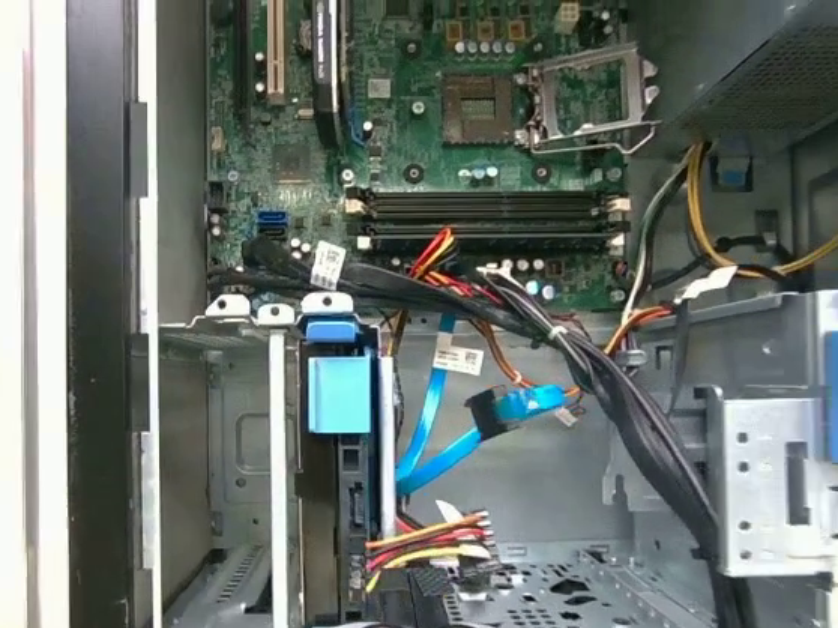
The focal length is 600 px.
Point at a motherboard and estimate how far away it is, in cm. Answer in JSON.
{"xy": [373, 123], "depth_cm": 35.0}
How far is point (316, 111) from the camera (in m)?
0.283
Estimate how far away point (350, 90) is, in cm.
33.3
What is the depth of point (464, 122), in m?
0.350
